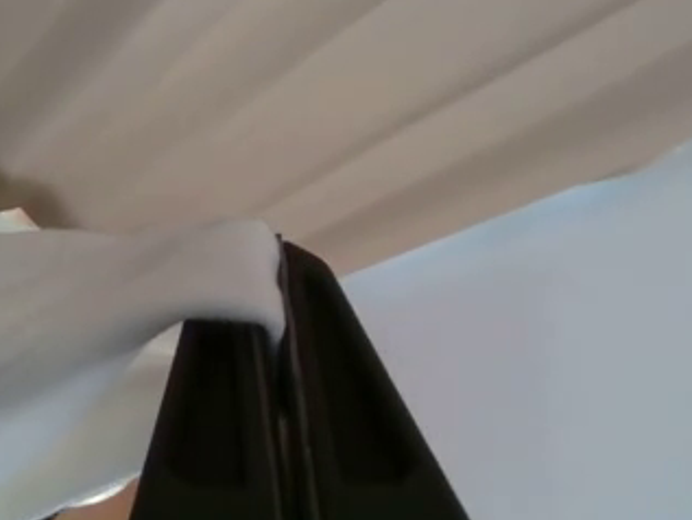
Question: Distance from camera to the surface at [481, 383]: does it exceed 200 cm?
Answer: No

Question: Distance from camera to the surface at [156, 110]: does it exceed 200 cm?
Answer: No

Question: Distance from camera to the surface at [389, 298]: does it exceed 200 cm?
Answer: No

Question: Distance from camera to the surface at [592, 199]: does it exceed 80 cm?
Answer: Yes

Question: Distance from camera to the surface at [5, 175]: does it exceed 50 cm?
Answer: Yes

